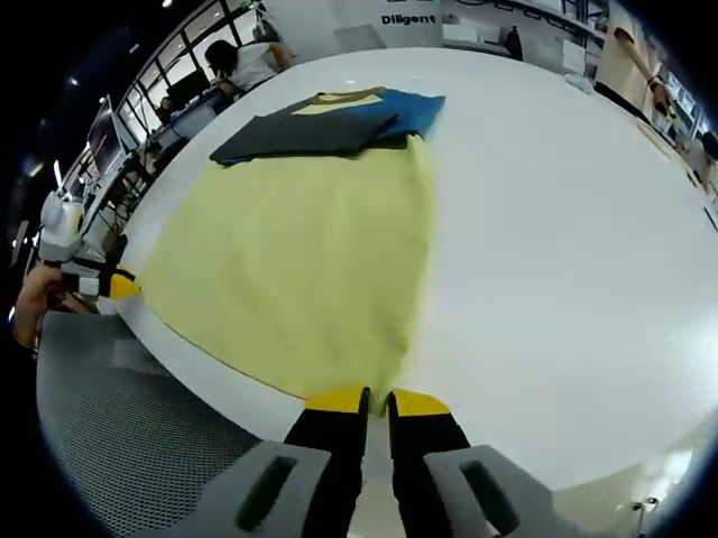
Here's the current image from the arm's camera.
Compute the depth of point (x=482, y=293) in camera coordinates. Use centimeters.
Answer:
13.2 centimeters
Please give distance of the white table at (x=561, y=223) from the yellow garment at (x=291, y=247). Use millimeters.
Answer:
218 millimeters
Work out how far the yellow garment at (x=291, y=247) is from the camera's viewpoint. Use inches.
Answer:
6.7 inches
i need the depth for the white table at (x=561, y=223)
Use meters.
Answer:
0.143 meters
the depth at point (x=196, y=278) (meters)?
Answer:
0.179 meters
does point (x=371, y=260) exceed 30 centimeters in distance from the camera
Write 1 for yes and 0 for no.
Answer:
0
